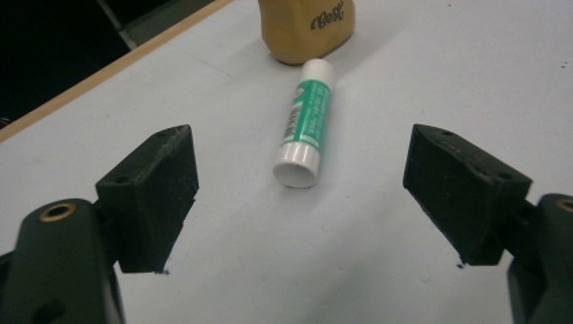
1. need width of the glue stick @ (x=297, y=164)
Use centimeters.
2.2 cm
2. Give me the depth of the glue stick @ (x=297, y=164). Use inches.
6.2 in
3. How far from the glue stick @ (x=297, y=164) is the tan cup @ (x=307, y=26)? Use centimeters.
13.0 cm
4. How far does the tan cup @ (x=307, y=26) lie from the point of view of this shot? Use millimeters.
230 mm
